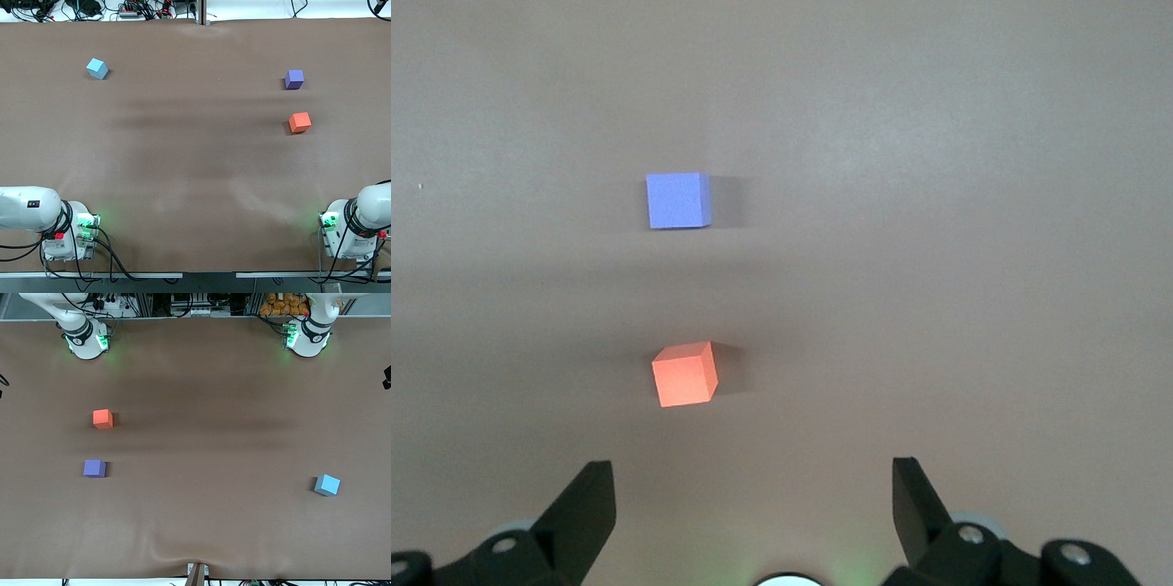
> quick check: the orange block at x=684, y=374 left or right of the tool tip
My answer: left.
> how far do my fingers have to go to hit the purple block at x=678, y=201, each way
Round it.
Approximately 0.10 metres to the left, 0.12 metres up and 0.38 metres forward.
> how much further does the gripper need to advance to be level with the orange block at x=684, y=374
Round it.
0.40 metres ahead.
